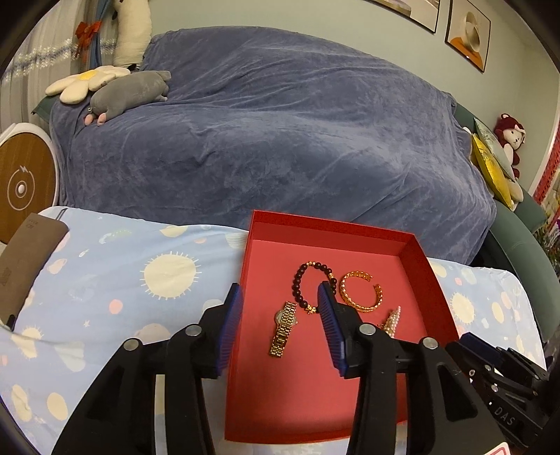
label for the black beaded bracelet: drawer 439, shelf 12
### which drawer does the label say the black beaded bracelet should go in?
the black beaded bracelet should go in drawer 439.

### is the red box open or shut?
the red box is open.

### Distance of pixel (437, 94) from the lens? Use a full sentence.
Relative to the camera, pixel (437, 94) sits at a depth of 0.942 m.

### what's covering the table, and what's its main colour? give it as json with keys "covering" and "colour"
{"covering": "tablecloth", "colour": "light blue"}

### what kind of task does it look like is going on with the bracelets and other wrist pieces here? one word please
sorting

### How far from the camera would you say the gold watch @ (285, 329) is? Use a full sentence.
The z-distance from the camera to the gold watch @ (285, 329) is 0.202 m.

